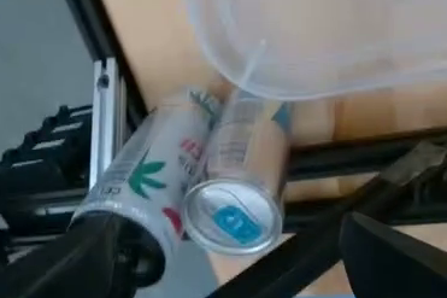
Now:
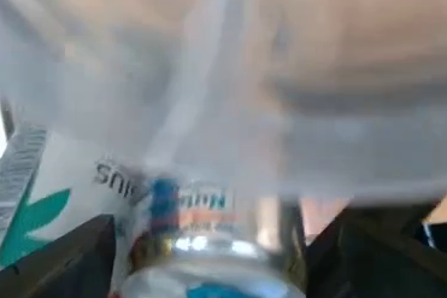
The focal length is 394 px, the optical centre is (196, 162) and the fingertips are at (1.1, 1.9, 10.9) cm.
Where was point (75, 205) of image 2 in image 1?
[166, 172]
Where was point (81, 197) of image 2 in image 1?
[169, 169]
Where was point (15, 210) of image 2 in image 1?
[134, 167]
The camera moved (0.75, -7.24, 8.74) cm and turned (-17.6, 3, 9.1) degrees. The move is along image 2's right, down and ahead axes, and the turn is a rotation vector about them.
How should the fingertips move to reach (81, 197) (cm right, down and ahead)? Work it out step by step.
Match in image 1: (169, 169)
Lens distortion: small
Corrected for the turn = (169, 169) rotated by (17.6, -3, -9.1) degrees = (138, 51)
Disparity in y = 51 - 197 = -146 px
Pixels from centre = 51 - 162 = -111 px
Depth = (focal length × move down - pixels from centre × move ahead) / disparity = (394 × (-7.24) - (-111) × 8.74) / (-146) = (-2852.56 - (-970.14)) / (-146) = -1882.42 / (-146) = 12.9 cm
Right of the camera = (x - centre x) × depth / focal length = (81 - 196) × 12.9 / 394 = -3.8 cm
Down from the camera = (y - centre y) × depth / focal length = (197 - 162) × 12.9 / 394 = 1.1 cm
Offset = (right, down, depth) - fingertips = (-3.8, 1.1, 12.9) - (1.1, 1.9, 10.9) = (-4.9, -0.8, 2.0) cm
Between the fingers? no
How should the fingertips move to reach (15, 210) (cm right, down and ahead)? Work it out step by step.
Match in image 1: (134, 167)
Lens distortion: small
Corrected for the turn = (134, 167) rotated by (17.6, -3, -9.1) degrees = (101, 55)
Disparity in y = 55 - 210 = -155 px
Pixels from centre = 55 - 162 = -107 px
Depth = (focal length × move down - pixels from centre × move ahead) / disparity = (394 × (-7.24) - (-107) × 8.74) / (-155) = (-2852.56 - (-935.18)) / (-155) = -1917.38 / (-155) = 12.4 cm
Right of the camera = (x - centre x) × depth / focal length = (15 - 196) × 12.4 / 394 = -5.7 cm
Down from the camera = (y - centre y) × depth / focal length = (210 - 162) × 12.4 / 394 = 1.5 cm
Offset = (right, down, depth) - fingertips = (-5.7, 1.5, 12.4) - (1.1, 1.9, 10.9) = (-6.8, -0.4, 1.5) cm
Between the fingers? no
